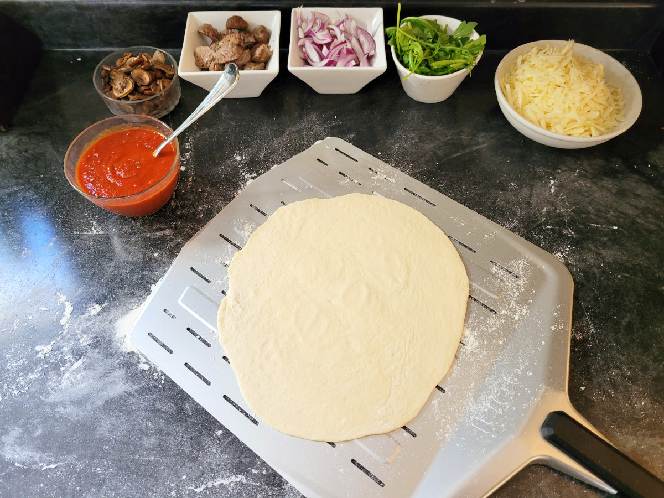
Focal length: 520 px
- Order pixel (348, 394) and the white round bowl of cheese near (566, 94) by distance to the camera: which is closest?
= pixel (348, 394)
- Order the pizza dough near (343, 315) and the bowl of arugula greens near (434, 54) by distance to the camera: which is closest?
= pizza dough
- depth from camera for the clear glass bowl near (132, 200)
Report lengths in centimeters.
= 62.4
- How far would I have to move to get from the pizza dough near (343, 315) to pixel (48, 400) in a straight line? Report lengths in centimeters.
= 34.6
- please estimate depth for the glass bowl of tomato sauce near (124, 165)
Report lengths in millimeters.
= 645
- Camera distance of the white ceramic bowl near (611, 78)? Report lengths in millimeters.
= 718
